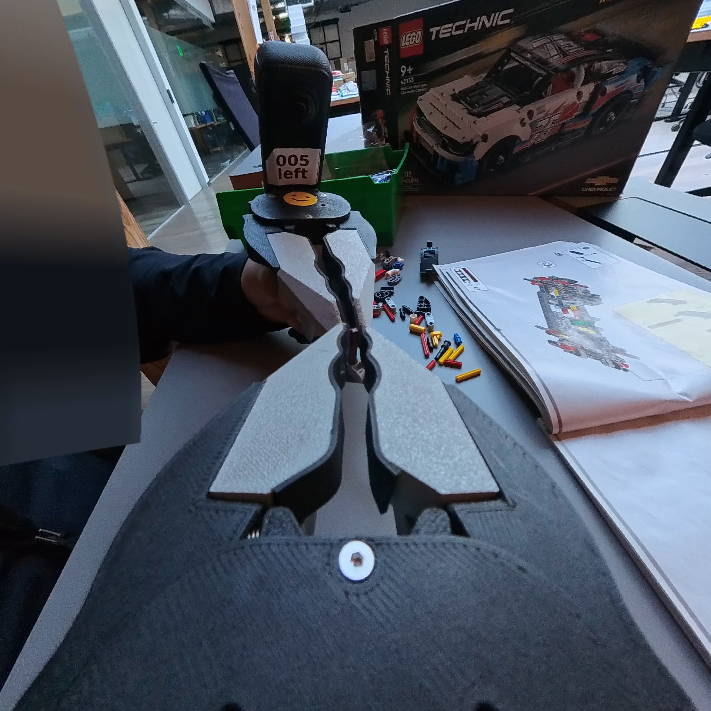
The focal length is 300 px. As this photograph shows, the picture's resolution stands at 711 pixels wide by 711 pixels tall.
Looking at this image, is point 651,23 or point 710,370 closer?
point 710,370

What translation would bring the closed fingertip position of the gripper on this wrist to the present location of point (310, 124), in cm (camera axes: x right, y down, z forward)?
(-3.0, -14.0, 4.6)

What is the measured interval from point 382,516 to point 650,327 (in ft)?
0.877

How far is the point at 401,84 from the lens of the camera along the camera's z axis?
519 millimetres

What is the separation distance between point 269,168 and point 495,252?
32.1 cm

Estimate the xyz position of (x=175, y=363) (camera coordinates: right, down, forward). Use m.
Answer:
(-0.199, 0.009, 0.330)

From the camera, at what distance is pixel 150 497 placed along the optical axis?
6.3 cm

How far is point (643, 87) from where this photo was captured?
0.407 metres

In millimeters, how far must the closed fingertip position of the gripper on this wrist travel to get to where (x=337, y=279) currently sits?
56

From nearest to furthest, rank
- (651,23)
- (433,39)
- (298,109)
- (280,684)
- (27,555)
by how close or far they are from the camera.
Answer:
(280,684), (298,109), (27,555), (651,23), (433,39)

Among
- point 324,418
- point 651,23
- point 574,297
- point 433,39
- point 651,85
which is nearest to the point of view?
point 324,418

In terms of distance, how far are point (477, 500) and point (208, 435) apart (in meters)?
0.066

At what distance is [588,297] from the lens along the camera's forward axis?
0.297 m

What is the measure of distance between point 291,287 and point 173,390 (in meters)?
0.208

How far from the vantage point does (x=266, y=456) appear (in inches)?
2.83

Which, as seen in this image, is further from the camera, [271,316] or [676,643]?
[271,316]

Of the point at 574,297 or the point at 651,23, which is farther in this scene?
the point at 651,23

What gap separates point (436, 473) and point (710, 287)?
41.8cm

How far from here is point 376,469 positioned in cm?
7.5

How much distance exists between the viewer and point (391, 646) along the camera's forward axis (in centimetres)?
4.1

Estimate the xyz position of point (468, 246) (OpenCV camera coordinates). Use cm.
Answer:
(16.6, -16.0, 43.7)

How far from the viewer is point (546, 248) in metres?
0.394

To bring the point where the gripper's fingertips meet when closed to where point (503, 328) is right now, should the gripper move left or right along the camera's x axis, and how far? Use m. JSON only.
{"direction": "right", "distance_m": 0.133}

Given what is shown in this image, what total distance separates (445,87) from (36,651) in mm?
768

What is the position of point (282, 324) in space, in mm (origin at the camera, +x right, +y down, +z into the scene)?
(-77, -33, 316)

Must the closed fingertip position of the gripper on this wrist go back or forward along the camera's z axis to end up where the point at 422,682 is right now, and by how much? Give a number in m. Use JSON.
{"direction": "back", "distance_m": 0.115}

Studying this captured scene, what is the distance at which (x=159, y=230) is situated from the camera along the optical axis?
333.3 centimetres
